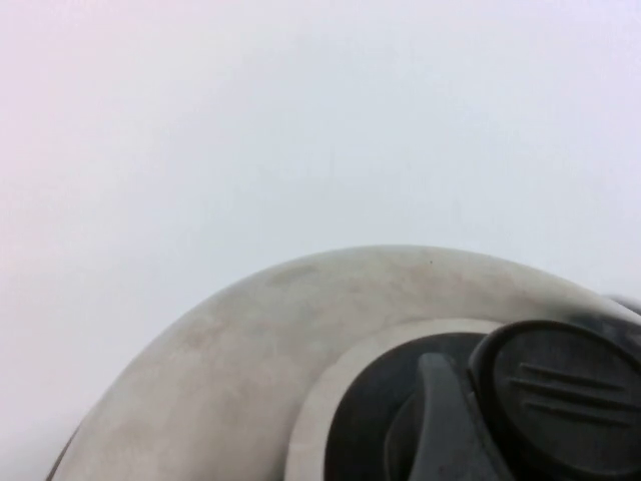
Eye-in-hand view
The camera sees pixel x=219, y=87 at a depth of 0.380 m.
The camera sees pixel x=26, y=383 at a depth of 0.365 m.
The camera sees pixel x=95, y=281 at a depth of 0.365 m.
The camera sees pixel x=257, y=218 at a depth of 0.421 m.
